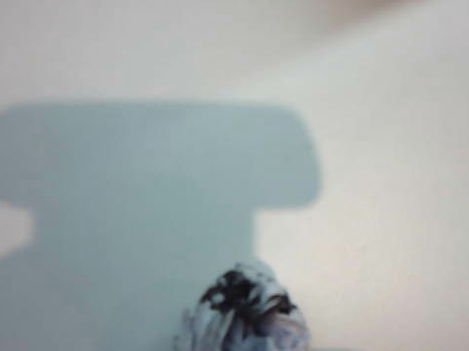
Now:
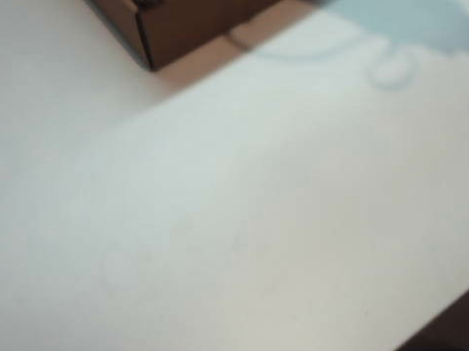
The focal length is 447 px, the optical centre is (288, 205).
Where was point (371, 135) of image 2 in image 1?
out of view
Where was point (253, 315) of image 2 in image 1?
out of view
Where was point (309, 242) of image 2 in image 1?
out of view
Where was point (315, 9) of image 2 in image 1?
out of view
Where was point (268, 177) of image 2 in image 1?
out of view
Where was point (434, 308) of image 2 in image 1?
out of view
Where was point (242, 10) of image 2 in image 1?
out of view
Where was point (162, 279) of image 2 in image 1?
out of view
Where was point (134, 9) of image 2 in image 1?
out of view
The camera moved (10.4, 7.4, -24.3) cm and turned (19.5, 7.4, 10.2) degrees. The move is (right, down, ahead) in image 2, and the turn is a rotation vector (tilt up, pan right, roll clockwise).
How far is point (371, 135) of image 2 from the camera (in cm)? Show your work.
In image 1: out of view, so can't triangulate
Depth by eye ≈ 37.9 cm
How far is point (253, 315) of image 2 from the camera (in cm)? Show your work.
In image 1: out of view, so can't triangulate
Depth by eye ≈ 31.4 cm
